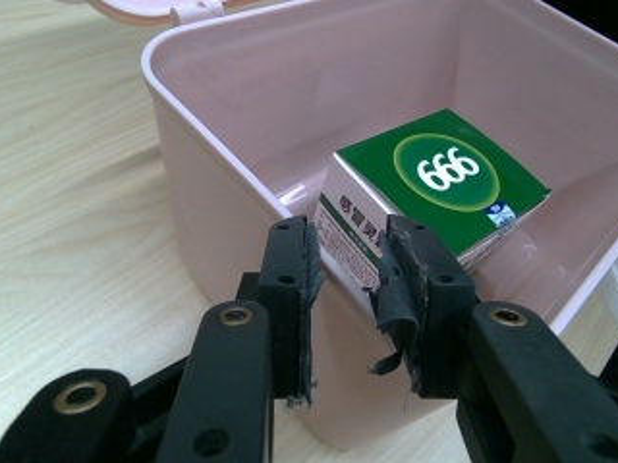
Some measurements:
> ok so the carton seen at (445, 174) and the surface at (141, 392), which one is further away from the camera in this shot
The carton seen at (445, 174)
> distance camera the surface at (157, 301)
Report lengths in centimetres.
22.4 centimetres
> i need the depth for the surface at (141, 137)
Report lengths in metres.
0.294 metres
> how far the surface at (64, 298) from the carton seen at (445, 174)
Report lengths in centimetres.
20.5 centimetres
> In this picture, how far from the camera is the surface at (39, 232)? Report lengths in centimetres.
23.7 centimetres
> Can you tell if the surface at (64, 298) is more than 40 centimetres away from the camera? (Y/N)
N
